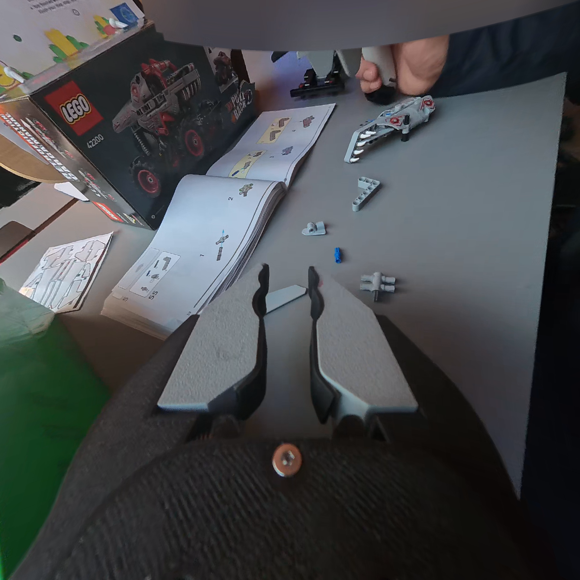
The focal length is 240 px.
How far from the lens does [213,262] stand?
0.776 ft

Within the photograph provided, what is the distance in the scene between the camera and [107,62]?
0.219 m

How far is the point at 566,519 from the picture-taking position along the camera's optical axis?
133 millimetres

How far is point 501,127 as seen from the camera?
251mm

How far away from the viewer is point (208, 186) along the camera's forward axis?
0.911ft

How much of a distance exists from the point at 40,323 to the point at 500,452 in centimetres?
32.8

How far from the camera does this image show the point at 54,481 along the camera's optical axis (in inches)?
3.46

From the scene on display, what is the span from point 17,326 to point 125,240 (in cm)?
16.2

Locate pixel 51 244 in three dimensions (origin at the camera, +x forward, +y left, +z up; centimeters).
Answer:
(34.2, 33.5, 6.4)

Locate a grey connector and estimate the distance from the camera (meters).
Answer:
(378, 282), 0.182 meters

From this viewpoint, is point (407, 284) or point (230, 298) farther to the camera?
point (407, 284)

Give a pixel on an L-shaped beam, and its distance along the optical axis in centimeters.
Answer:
(365, 193), 23.7 centimeters

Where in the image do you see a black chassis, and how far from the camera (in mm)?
(317, 86), 374 mm

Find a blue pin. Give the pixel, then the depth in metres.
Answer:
[337,254], 0.207 metres

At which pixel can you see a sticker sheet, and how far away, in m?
[67,273], 0.294 m

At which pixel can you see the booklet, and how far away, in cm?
(219, 235), 25.1 cm

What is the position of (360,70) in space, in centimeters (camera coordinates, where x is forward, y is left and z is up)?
(29.9, -8.7, 26.9)

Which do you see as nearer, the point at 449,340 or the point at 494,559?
the point at 494,559

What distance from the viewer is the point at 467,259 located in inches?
7.17

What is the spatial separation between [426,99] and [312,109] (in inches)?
6.34

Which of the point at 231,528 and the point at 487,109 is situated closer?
the point at 231,528

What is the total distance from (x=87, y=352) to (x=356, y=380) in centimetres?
25.7

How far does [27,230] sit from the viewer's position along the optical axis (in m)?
0.384
